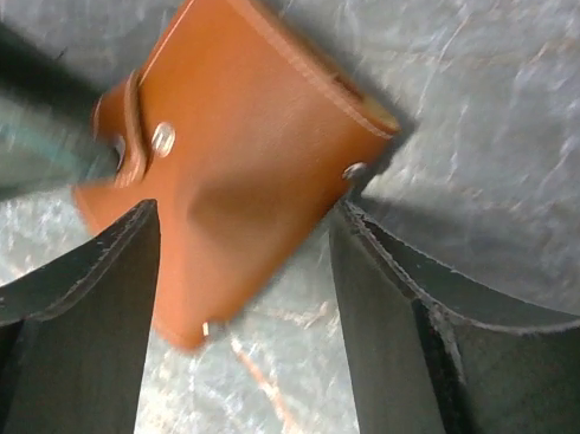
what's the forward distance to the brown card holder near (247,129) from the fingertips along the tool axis 1.8 cm
